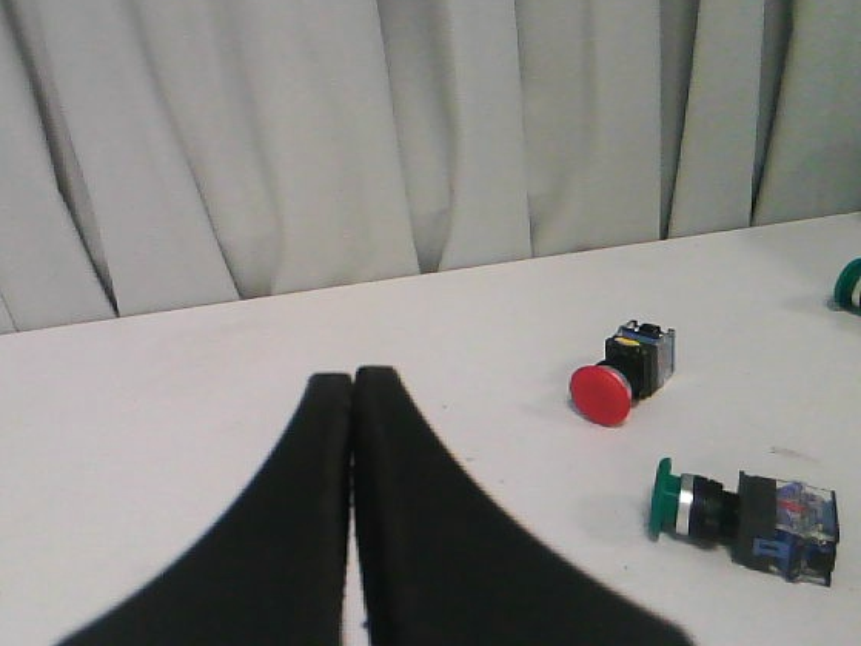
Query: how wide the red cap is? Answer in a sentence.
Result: The real-world width of the red cap is close to 3.3 cm.
